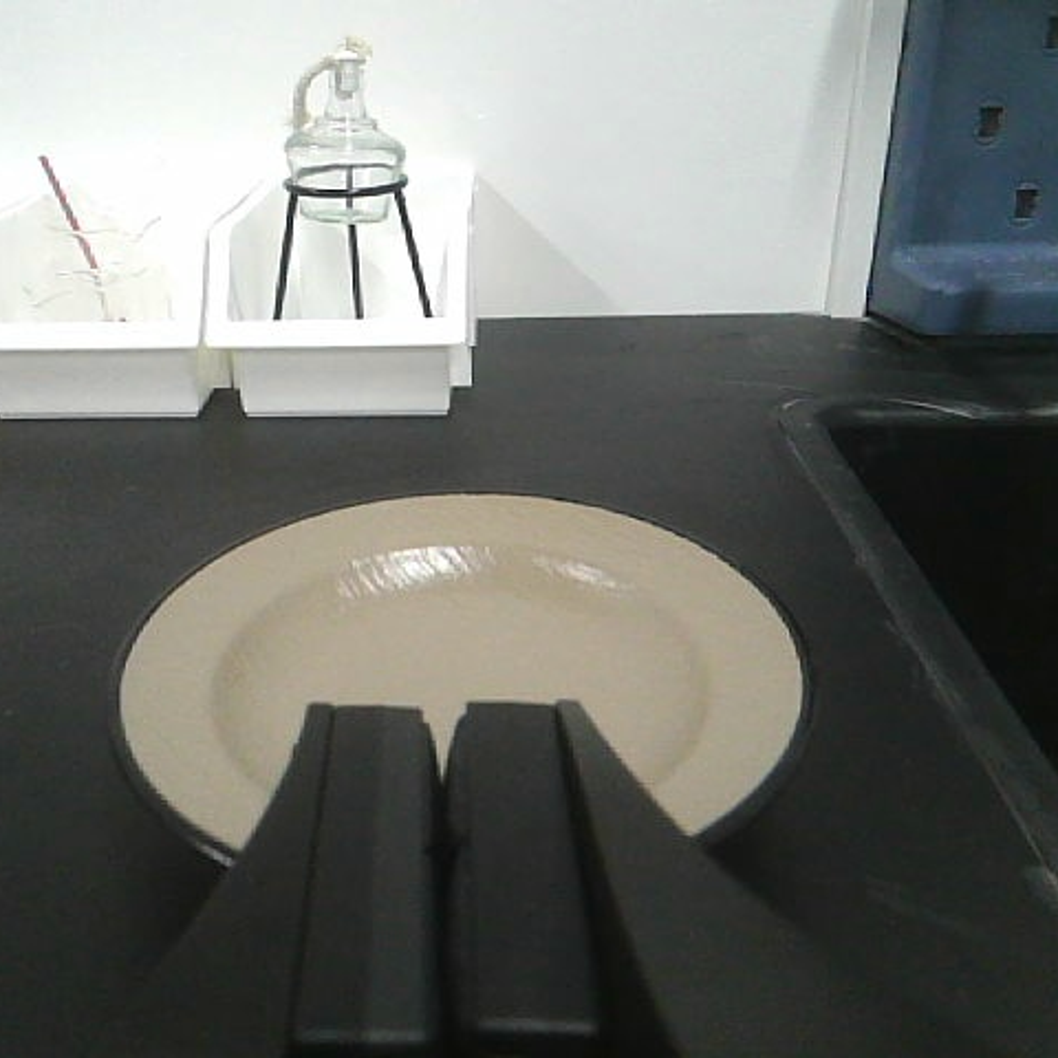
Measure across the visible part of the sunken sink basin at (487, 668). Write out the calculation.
Real size: about 21.5 cm
Edges: (120, 689), (796, 651)
Size in the image = sqrt((796 - 120)^2 + (689 - 651)^2) = 677 px
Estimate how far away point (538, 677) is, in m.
0.379
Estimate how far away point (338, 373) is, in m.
0.654
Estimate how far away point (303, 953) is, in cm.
7.7
